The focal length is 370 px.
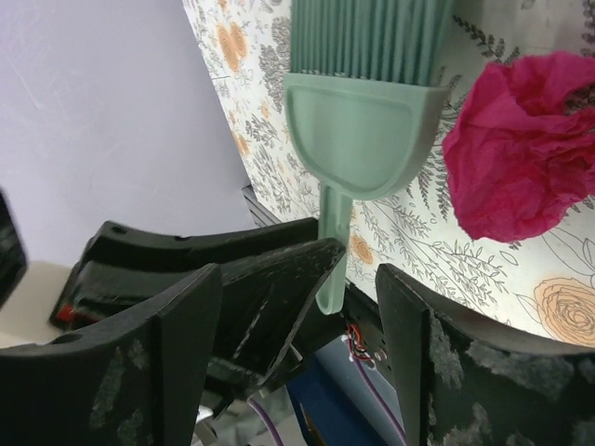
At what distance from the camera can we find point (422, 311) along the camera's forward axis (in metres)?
0.09

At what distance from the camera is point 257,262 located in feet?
0.58

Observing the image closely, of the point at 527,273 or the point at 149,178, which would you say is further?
the point at 149,178

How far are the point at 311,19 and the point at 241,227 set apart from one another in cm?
52.4

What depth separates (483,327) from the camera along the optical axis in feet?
0.27

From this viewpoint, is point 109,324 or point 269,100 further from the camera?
point 269,100

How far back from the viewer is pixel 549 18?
0.350 feet

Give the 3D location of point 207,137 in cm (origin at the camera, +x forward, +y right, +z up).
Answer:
(58.3, -15.0, 14.3)

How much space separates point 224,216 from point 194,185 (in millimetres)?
80

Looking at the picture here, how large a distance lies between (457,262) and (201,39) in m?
0.40

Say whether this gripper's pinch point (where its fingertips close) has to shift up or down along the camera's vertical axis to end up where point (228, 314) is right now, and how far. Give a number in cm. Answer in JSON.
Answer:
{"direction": "down", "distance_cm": 2.3}

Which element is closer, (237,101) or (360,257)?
(360,257)

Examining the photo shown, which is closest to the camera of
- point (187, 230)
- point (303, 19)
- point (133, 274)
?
point (133, 274)

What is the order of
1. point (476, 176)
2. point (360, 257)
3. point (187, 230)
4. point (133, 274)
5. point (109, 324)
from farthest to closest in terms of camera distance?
point (187, 230), point (360, 257), point (133, 274), point (476, 176), point (109, 324)

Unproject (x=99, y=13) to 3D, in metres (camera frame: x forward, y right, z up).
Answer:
(0.458, -0.256, 0.272)

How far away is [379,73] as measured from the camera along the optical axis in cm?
14.0

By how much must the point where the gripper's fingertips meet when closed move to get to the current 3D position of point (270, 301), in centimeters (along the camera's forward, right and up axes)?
(3.3, -1.4, -1.8)

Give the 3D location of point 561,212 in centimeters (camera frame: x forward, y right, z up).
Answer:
(11.2, 8.1, 0.5)

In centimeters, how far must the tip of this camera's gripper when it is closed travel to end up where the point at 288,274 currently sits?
3.3

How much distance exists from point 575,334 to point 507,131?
4.11 inches

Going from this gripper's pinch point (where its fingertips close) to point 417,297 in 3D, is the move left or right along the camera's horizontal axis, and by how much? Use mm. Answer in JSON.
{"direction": "right", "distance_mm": 35}

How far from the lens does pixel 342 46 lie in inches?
6.20

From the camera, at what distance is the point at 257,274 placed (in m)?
0.17

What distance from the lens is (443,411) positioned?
0.08m

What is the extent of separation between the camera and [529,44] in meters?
0.12

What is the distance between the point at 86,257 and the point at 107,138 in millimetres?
409
